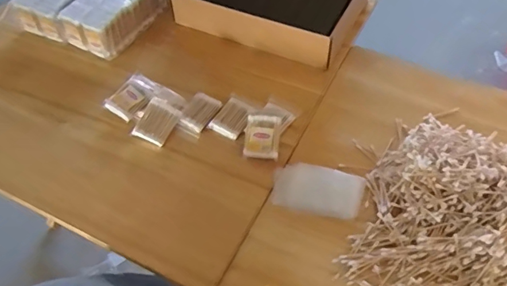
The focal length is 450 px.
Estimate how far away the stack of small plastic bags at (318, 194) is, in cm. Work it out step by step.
Edge pixels: (274, 180), (362, 199)
True size ≈ 14.2 cm
Apparent size = √((362 - 274)² + (199 - 180)²) = 90 px
Depth = focal length · true size / apparent size = 450 · 14.2 / 90 = 71.0 cm
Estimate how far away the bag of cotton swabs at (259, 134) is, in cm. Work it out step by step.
Edge pixels: (264, 114), (260, 158)
True size ≈ 7.4 cm
Apparent size = √((264 - 260)² + (158 - 114)²) = 44 px
Depth = focal length · true size / apparent size = 450 · 7.4 / 44 = 75.7 cm
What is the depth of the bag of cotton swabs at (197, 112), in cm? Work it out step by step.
Edge pixels: (210, 96), (184, 131)
True size ≈ 7.7 cm
Apparent size = √((210 - 184)² + (131 - 96)²) = 44 px
Depth = focal length · true size / apparent size = 450 · 7.7 / 44 = 78.8 cm
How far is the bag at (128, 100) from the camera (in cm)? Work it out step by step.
Edge pixels: (145, 76), (117, 116)
True size ≈ 8.7 cm
Apparent size = √((145 - 117)² + (116 - 76)²) = 49 px
Depth = focal length · true size / apparent size = 450 · 8.7 / 49 = 79.9 cm
